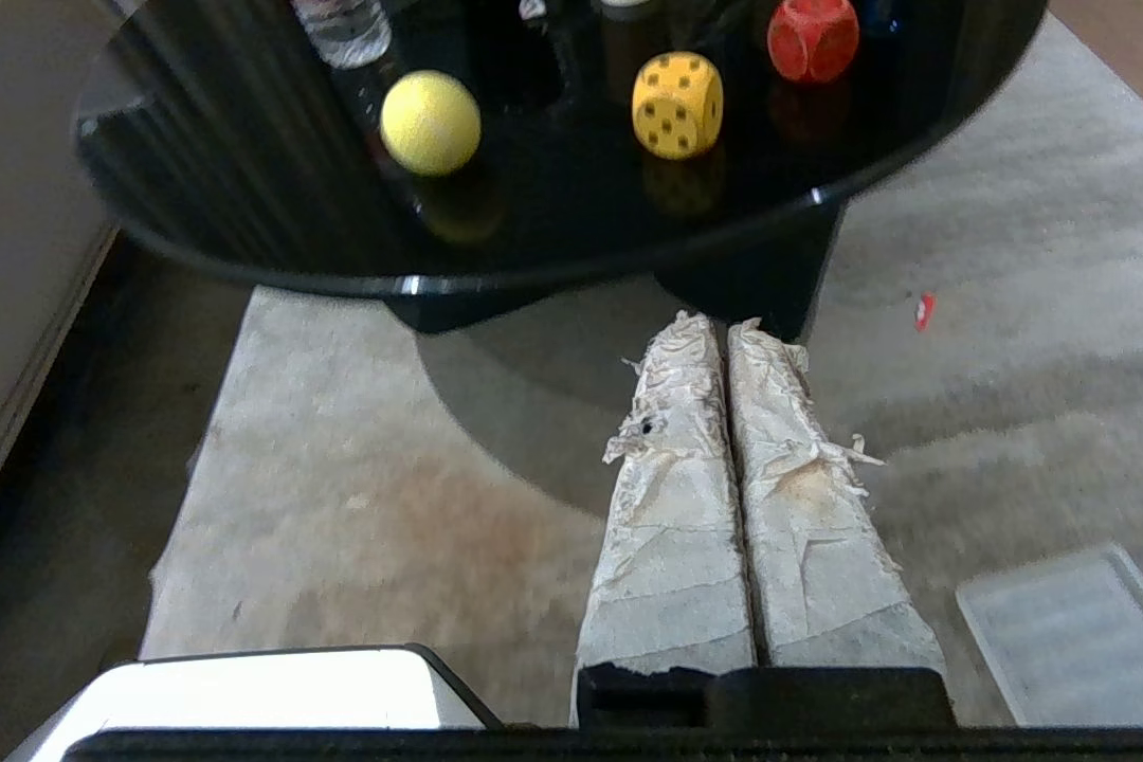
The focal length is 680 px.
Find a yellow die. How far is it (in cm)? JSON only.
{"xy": [679, 88], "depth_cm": 43.0}
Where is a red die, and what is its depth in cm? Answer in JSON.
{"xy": [811, 61], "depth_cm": 48.1}
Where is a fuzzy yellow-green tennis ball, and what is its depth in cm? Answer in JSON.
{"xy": [430, 112], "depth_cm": 44.0}
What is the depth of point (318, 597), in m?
0.779
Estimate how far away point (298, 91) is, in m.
0.590
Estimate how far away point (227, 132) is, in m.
0.561
